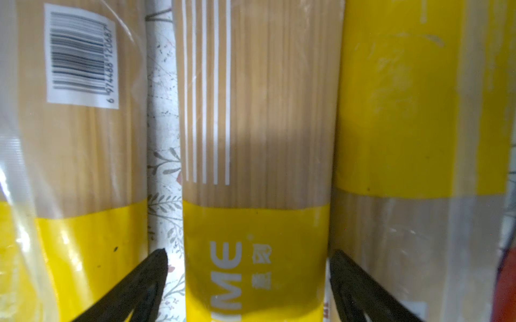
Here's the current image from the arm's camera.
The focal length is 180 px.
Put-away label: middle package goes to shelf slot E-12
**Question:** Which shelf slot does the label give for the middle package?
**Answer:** E-12

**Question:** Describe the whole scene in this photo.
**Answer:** Three long, clear plastic packages with tan contents and yellow sections lie side by side on a white surface with a dark leafy pattern. The one on the left has a barcode near its top, and the middle one has white stripes and white lettering. Two dark gripper fingers reach in from the bottom edge, and a bit of red shows at the right edge.

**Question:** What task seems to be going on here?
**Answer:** Picking up a package

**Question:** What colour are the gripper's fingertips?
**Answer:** Black

